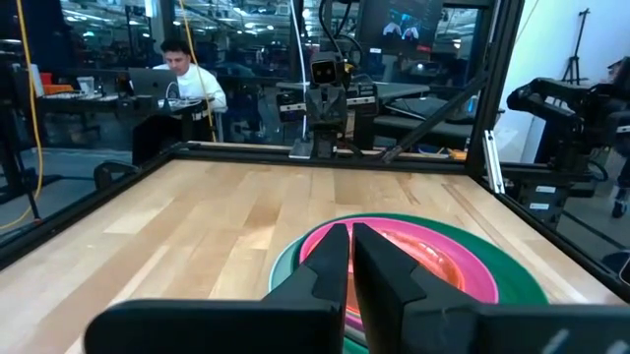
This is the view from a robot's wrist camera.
Point (173,73): how much farther than point (196,247)?
(a) 5.6 ft
(b) 3.2 ft
Answer: (a) 5.6 ft
Is the person at pixel (182,73) nearer to the point the photo was taken from than point (342,260)?
(a) No
(b) Yes
Answer: (a) No
Point (561,23) or point (145,229): which one is nearer the camera?
(a) point (145,229)
(b) point (561,23)
Answer: (a) point (145,229)
Would you say point (564,246) sits under 3 ft away from the camera?
(a) Yes
(b) No
Answer: (a) Yes
Checking: how far is point (54,165) from my camera right now?
(a) 3.2 ft
(b) 5.5 ft
(c) 1.9 ft
(d) 9.5 ft
Answer: (d) 9.5 ft
